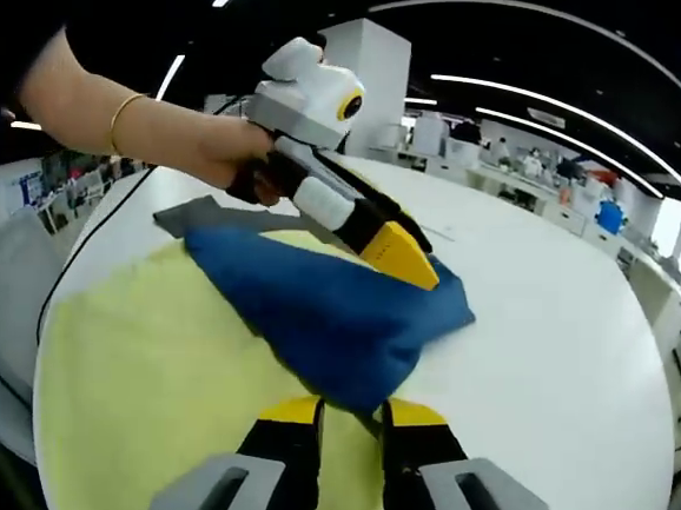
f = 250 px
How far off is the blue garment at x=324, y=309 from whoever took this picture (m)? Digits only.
0.192
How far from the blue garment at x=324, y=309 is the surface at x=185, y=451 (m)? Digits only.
0.144
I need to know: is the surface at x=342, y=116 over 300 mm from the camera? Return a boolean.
false
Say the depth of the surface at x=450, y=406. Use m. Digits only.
0.123
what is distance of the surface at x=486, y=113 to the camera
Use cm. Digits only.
475.5
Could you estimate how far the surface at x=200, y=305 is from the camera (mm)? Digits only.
190
